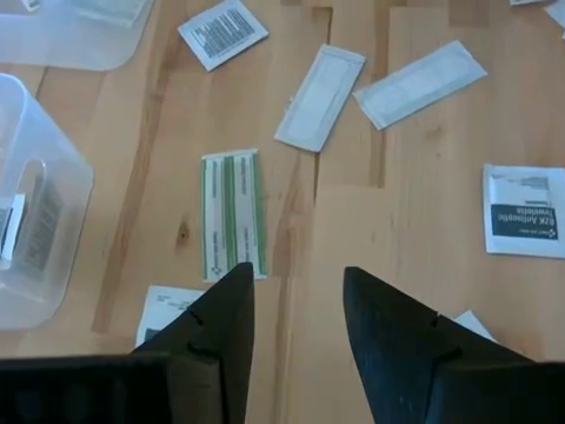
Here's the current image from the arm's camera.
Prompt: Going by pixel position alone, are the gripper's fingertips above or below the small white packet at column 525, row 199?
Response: Below.

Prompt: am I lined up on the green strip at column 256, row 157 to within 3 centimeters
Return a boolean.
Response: True

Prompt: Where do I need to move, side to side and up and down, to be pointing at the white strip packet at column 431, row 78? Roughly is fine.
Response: 10 centimeters right, 5 centimeters up.

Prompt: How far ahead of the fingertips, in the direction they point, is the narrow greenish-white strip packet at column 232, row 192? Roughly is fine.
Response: 15 centimeters.

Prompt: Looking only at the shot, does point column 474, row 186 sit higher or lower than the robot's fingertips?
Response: Higher.

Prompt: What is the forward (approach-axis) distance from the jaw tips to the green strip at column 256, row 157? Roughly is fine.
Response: 16 centimeters.

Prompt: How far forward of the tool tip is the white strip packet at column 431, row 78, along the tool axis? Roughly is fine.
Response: 19 centimeters.

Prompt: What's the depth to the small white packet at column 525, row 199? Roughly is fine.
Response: 23 centimeters.

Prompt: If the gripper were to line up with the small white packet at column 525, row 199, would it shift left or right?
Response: Right.

